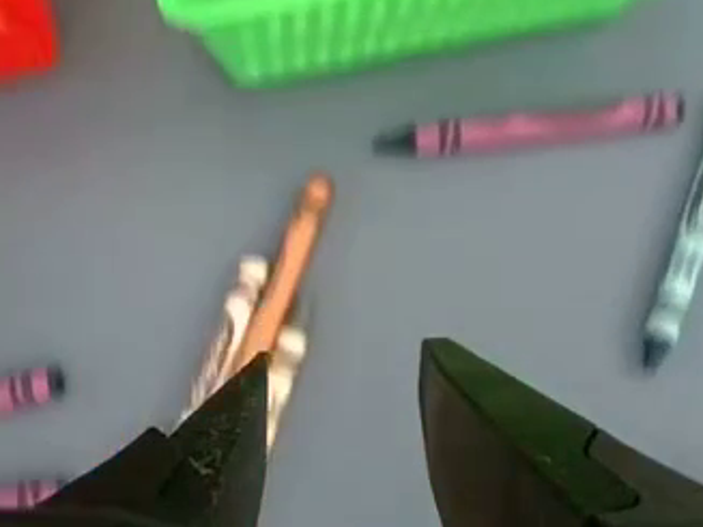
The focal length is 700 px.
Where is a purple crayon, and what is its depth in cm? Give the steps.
Position in the image: (648, 115)
Opposite edges: (374, 148), (682, 109)
Apparent size = sqrt((682 - 374)**2 + (148 - 109)**2) = 310 px
Actual size ~ 9.0 cm
Depth = focal length * actual size / apparent size = 700 * 9.0 / 310 = 20.3 cm
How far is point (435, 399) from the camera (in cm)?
9.5
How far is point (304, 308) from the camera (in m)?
0.201
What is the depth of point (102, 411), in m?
0.197
